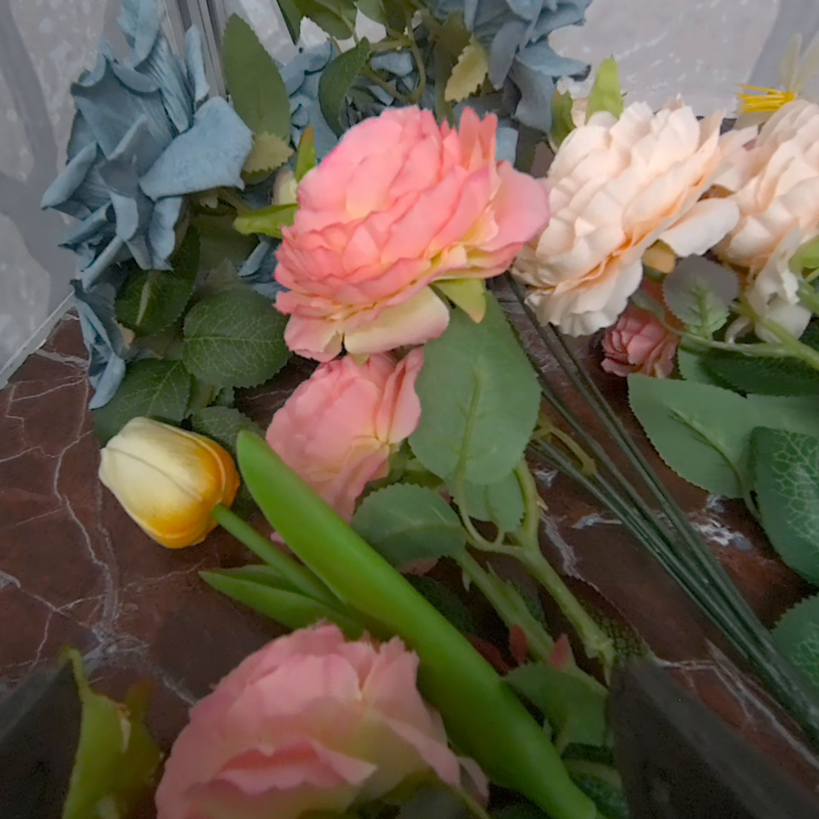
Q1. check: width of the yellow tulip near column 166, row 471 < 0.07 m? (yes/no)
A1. yes

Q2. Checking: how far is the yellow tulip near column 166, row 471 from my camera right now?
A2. 161 mm

